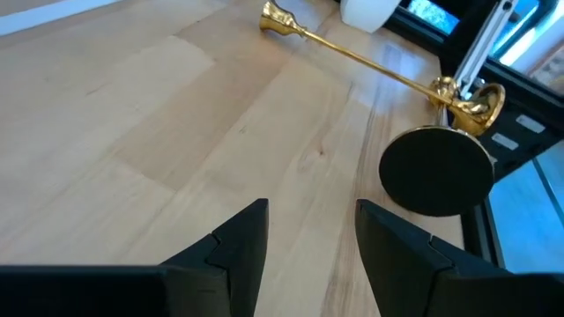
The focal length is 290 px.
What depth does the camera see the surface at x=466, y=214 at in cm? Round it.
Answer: 23 centimeters.
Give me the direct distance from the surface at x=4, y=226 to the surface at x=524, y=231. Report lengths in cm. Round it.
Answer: 230 centimeters.
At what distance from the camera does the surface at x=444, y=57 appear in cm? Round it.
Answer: 46 centimeters.
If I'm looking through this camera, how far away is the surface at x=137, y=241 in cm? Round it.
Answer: 13 centimeters.
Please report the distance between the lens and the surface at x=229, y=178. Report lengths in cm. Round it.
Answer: 17 centimeters.
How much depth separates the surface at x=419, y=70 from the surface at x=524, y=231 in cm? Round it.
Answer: 132 centimeters.
